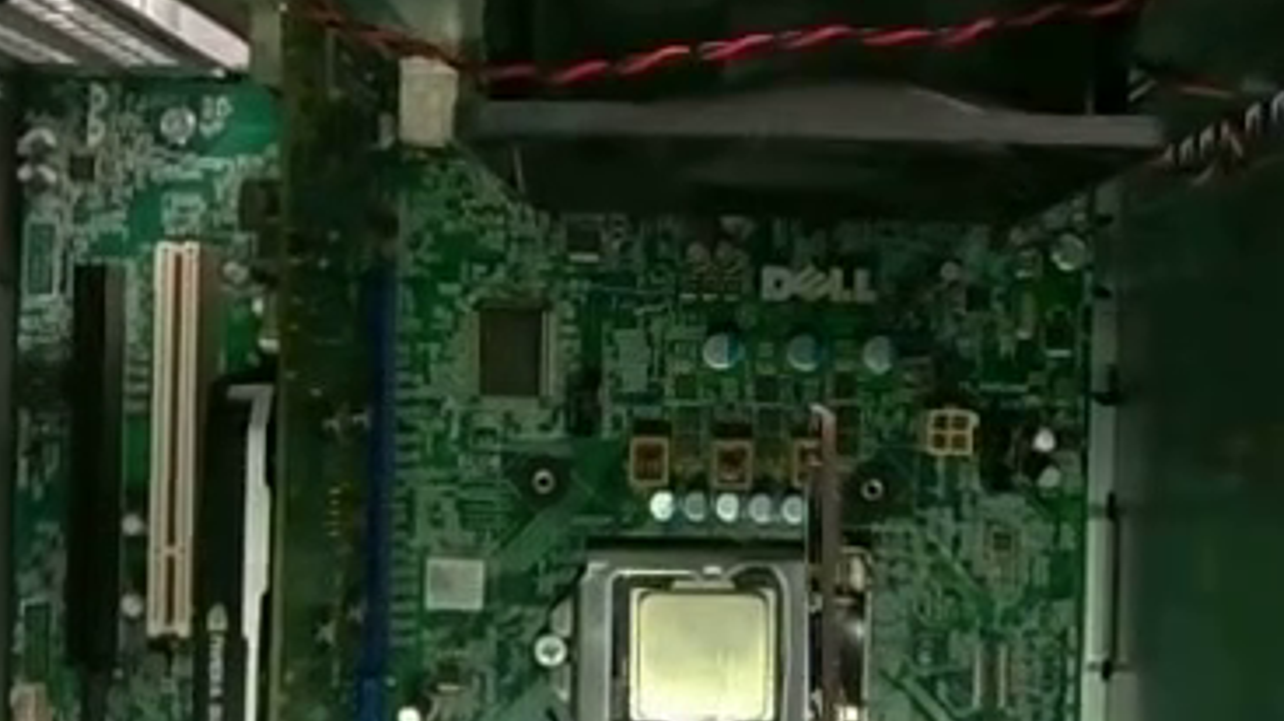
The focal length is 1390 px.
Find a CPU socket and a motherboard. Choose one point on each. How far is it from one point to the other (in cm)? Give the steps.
CPU socket: at (687, 631), depth: about 31.2 cm
Motherboard: at (414, 474), depth: about 31.6 cm
Gap in the image plane: about 7.1 cm
Depth gap = 31.6 - 31.2 = 0.4 cm
Distance = sqrt(gap in the image plane^2 + depth gap^2) = sqrt(7.1^2 + 0.4^2) = 7.1 cm
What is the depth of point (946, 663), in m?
0.320
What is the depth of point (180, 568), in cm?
29.9
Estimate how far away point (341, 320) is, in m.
0.274
